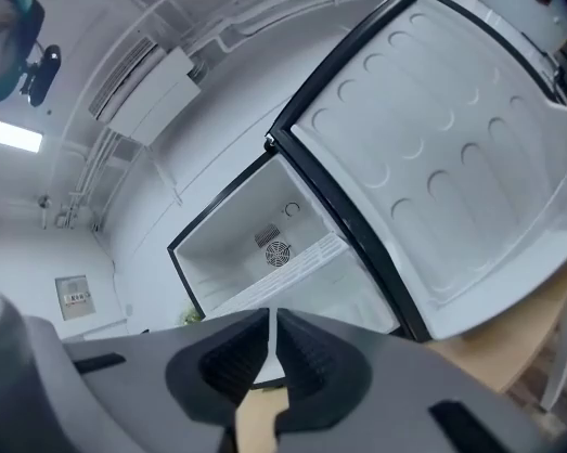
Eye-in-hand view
- camera depth of the surface at <316, 311>: 474 mm.
- closer to camera (the surface at <275, 87> vs the surface at <231, 241>): The surface at <231, 241>.
- line length the surface at <415, 192> to the surface at <231, 241>: 496 mm.
- depth of the surface at <214, 274>: 454 mm.
- the surface at <415, 192> vs the surface at <171, 136> farther: The surface at <171, 136>.
- the surface at <168, 325> distance from viewpoint: 1343 mm.
